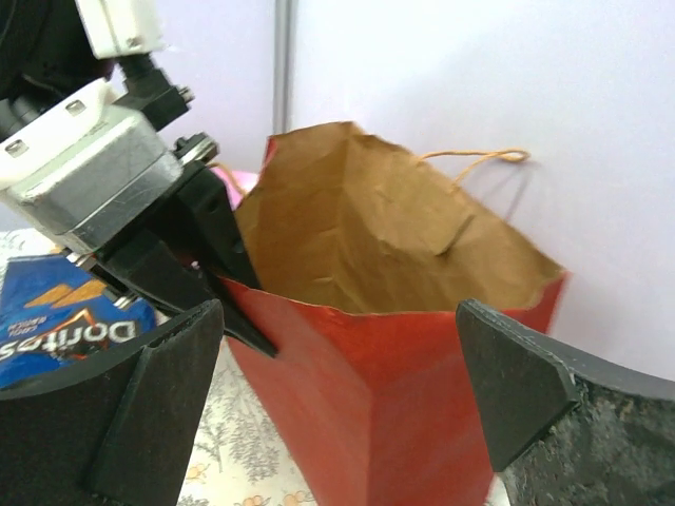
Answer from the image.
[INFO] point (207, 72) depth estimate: 72.0 centimetres.
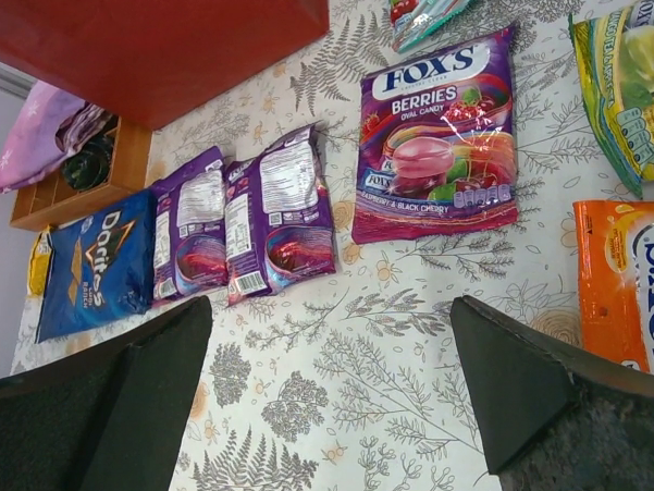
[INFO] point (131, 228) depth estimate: 56.1 centimetres.
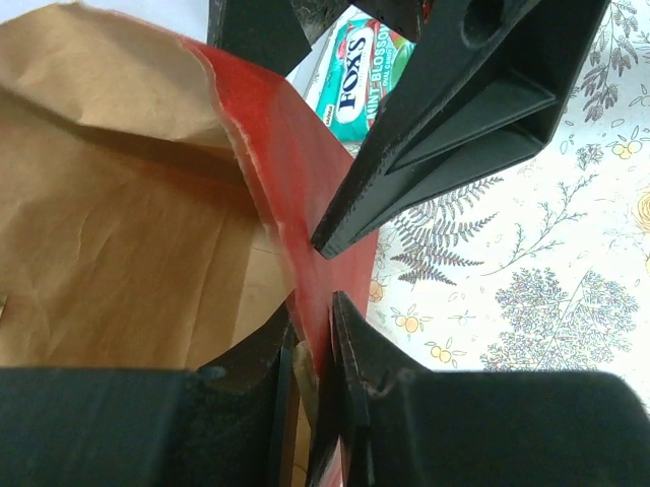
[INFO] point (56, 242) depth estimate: 21.0 centimetres.
